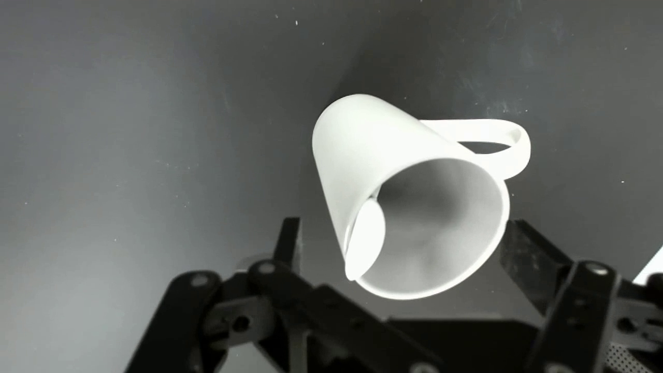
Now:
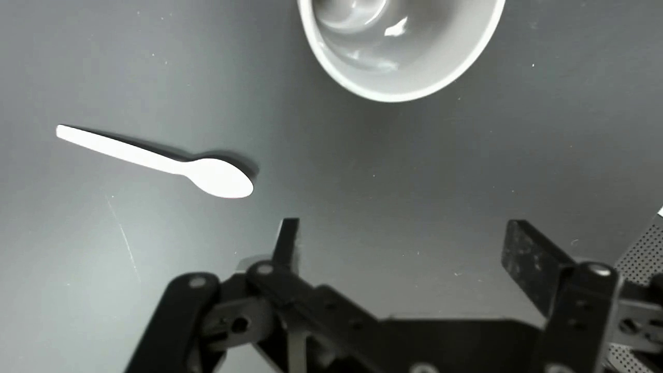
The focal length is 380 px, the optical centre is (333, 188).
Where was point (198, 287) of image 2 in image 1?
on the gripper
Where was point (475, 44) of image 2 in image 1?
[479, 255]
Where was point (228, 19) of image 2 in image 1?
[249, 167]
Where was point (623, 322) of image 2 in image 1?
on the gripper
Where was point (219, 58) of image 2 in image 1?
[237, 197]
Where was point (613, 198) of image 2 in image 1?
hidden
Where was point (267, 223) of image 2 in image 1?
hidden
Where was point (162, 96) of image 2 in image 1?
[181, 229]
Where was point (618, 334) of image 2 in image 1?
on the gripper
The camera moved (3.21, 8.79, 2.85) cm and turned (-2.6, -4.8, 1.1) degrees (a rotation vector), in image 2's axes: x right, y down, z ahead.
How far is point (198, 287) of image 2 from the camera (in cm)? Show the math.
Match in image 1: it moves with the camera, so can't triangulate
Estimated depth ~ 10.3 cm
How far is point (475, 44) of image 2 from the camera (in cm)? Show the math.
Match in image 1: (479, 255)
Lens distortion: small
Corrected for the turn = (479, 255) rotated by (2.6, 4.8, -1.1) degrees = (517, 236)
Disparity in y = 236 - 44 = 192 px
Pixels from centre = 236 - 188 = 48 px
Depth = (focal length * move down - pixels from centre * move ahead) / disparity = (380 * 8.79 - 48 * 2.85) / 192 = (3340.2 - 136.8) / 192 = 3203.4 / 192 = 16.7 cm
